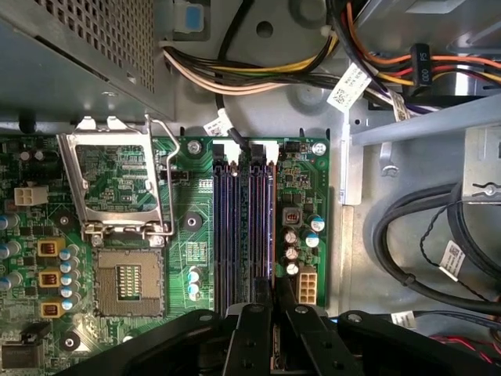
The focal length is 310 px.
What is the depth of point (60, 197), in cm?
18.0
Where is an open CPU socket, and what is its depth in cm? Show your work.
Location: (128, 278)
Edges: (95, 282), (163, 282)
Size in the image = 163 - 95 = 68 px
Physical size ≈ 4.0 cm
Distance = focal length * physical size / size in the image = 310 * 4.0 / 68 = 18.2 cm
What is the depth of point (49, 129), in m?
0.18
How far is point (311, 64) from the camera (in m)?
0.17
